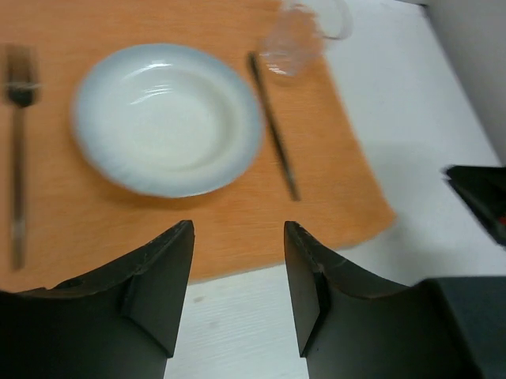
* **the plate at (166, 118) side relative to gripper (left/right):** left
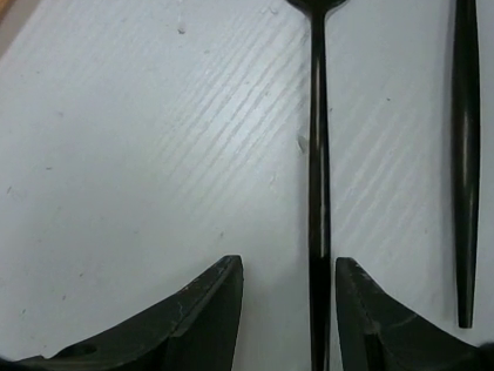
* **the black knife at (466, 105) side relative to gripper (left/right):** right
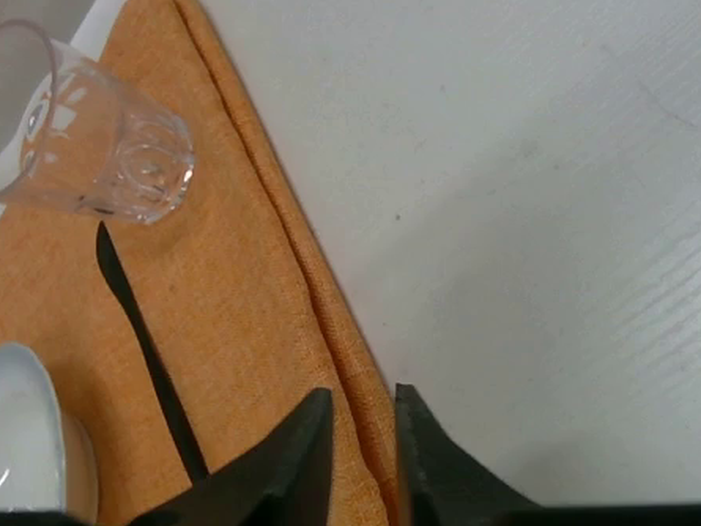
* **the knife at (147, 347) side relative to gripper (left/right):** left
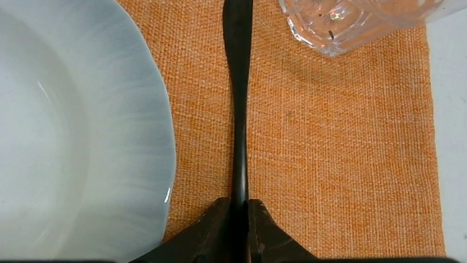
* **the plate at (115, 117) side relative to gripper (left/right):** left
